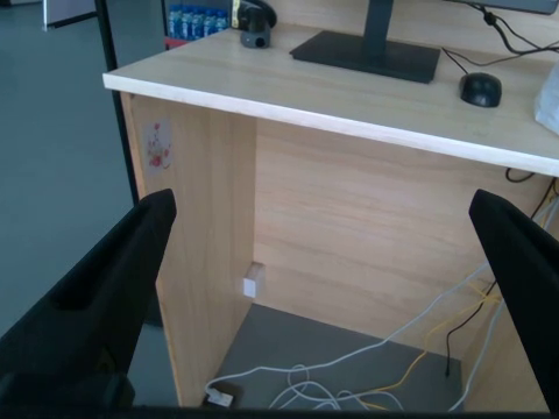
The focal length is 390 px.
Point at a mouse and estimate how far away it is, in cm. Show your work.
Pixel: (480, 86)
Opposite edges: (459, 87), (500, 92)
Span in the image = sqrt((500 - 459)**2 + (92 - 87)**2) = 41 px
True span ~ 5.3 cm
Distance from the camera = focal length * true span / span in the image = 390 * 5.3 / 41 = 50.4 cm
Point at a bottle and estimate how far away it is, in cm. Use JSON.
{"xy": [188, 21], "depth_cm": 160.4}
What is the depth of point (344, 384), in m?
1.175
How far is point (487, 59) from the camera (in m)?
0.717
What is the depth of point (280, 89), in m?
0.492
